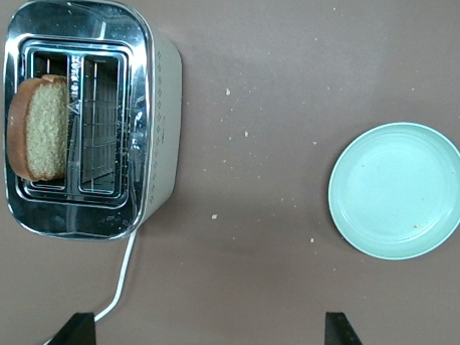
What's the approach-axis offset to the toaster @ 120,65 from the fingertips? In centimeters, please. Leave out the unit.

23.0

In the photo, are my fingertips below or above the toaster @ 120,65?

Below.

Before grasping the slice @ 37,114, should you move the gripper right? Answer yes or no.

No.

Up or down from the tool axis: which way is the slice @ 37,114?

up

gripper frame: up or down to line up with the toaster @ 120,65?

up

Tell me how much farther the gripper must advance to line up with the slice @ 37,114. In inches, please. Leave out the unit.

8.2

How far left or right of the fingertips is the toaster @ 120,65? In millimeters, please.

left by 104

